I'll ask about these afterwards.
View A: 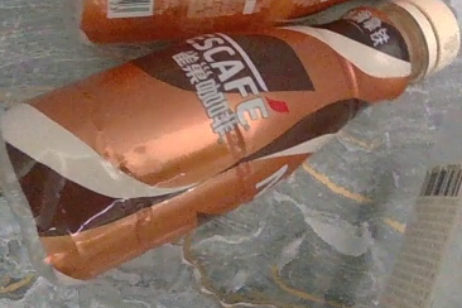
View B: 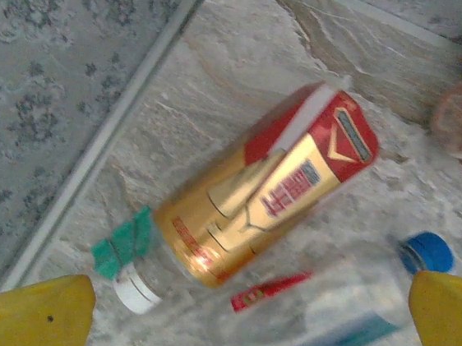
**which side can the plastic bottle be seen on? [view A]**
left

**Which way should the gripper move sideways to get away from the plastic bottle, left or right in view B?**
left

